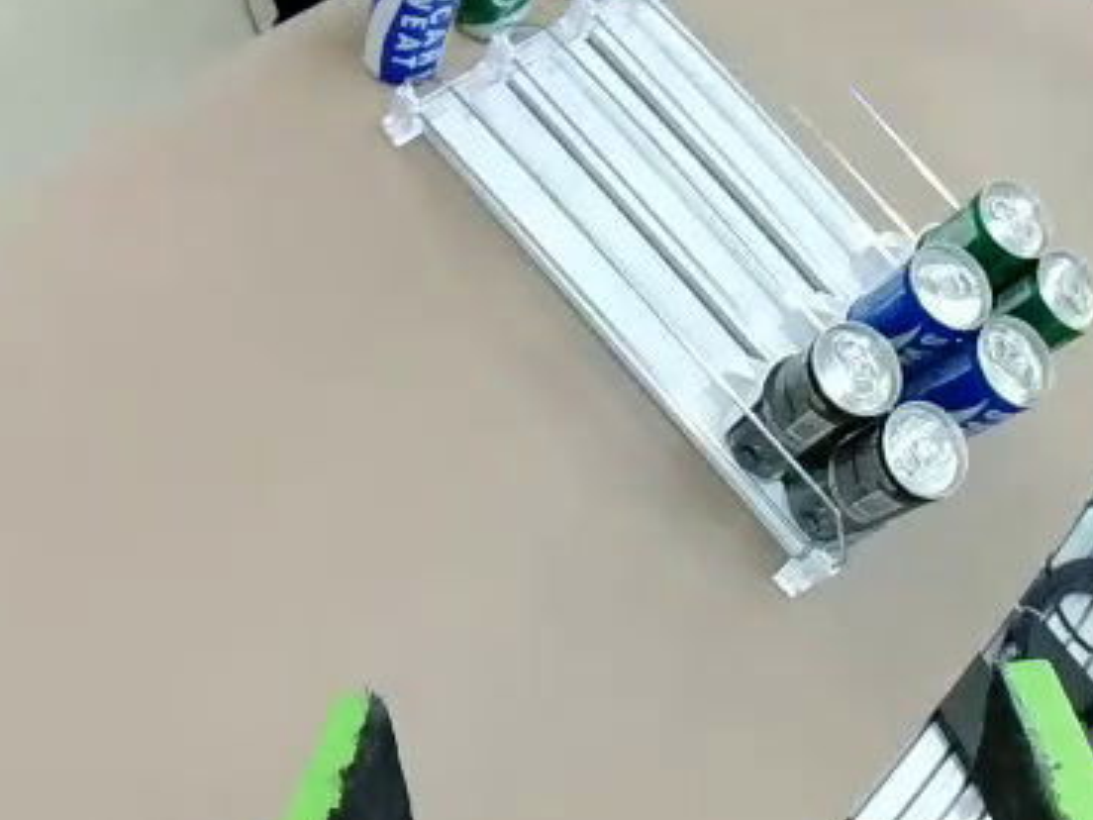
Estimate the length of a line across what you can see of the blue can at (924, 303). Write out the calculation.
Real span ≈ 4.9 cm
Opposite edges: (898, 272), (957, 342)
Span in pixels = √((957 - 898)² + (342 - 272)²) = 92 px
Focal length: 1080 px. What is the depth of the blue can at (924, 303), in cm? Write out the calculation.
Distance from the camera = focal length × real span / span in pixels = 1080 × 4.9 / 92 = 57.5 cm
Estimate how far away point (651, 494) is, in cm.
61.7
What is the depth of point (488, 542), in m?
0.578
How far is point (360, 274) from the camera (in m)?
0.605
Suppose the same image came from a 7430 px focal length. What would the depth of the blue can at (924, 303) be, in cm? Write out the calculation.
Distance from the camera = focal length × real span / span in pixels = 7430 × 4.9 / 92 = 395.7 cm
